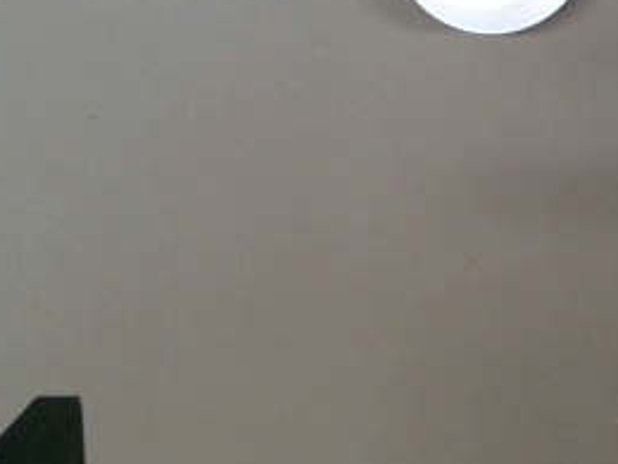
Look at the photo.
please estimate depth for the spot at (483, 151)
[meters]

Roughly 0.601 m.

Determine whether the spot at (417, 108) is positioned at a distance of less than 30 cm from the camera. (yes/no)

No.

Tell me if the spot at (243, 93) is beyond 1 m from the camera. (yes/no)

No.

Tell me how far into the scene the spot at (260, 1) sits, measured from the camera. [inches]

Roughly 23.3 in.

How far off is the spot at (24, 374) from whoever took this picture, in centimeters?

Roughly 70.0 cm.

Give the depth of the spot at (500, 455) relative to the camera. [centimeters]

Roughly 66.7 cm.

